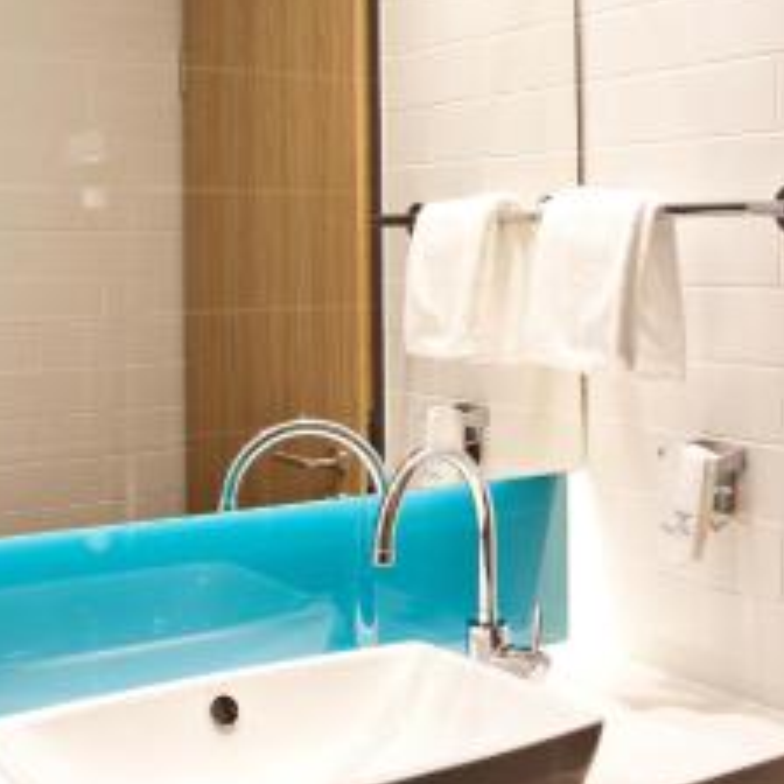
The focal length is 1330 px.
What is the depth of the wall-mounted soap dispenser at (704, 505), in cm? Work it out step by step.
Edges: (696, 438), (696, 558)
True size ≈ 16.1 cm
Size in pixels = 558 − 438 = 120 px
Depth = focal length × true size / size in pixels = 1330 × 16.1 / 120 = 178.4 cm
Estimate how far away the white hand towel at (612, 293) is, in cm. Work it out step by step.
Edges: (603, 188), (603, 371)
True size ≈ 24.3 cm
Size in pixels = 371 − 188 = 183 px
Depth = focal length × true size / size in pixels = 1330 × 24.3 / 183 = 176.6 cm
